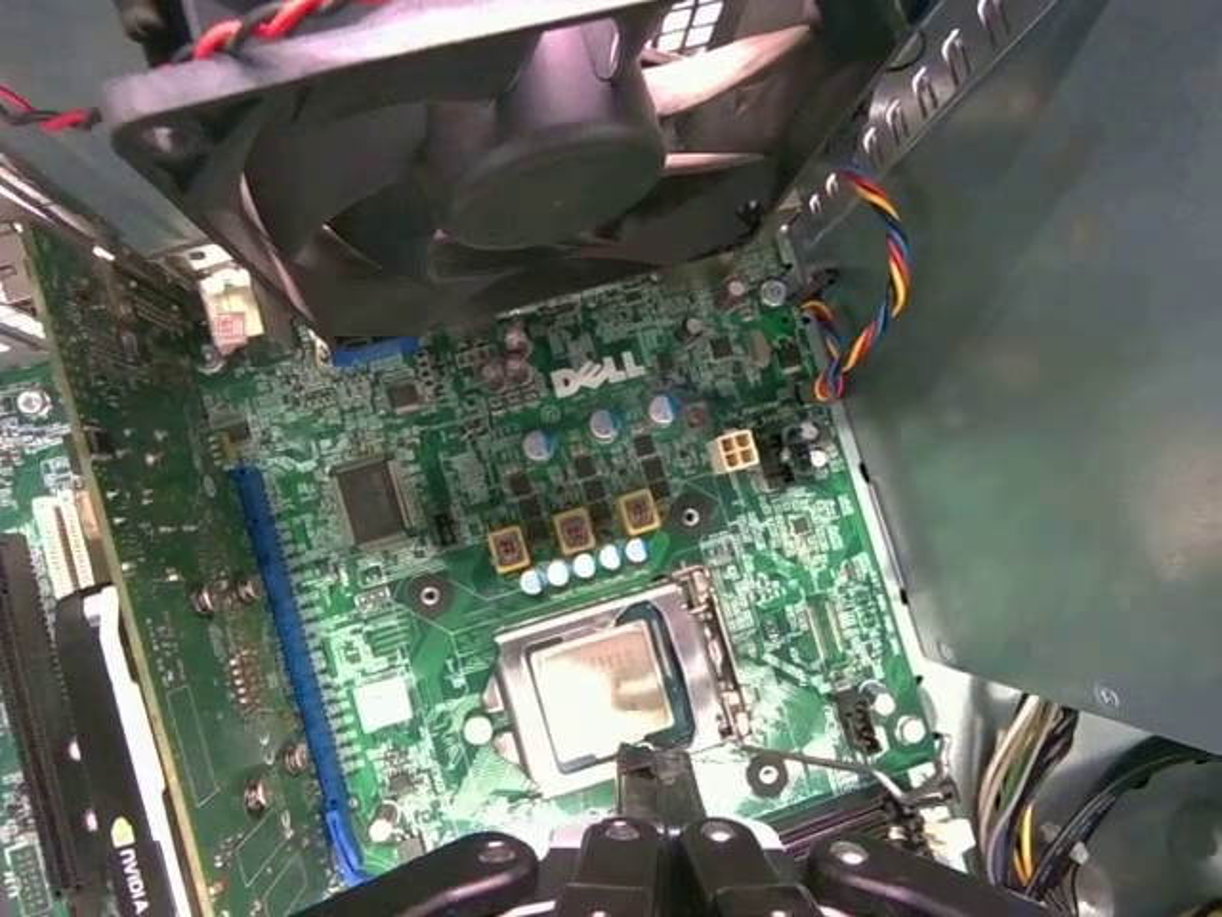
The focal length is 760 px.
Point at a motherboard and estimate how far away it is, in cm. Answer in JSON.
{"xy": [447, 564], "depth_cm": 20.7}
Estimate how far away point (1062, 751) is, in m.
0.202
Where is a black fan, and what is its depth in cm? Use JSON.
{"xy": [405, 190], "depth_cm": 11.9}
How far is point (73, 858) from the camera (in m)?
0.180
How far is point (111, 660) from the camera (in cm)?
13.0
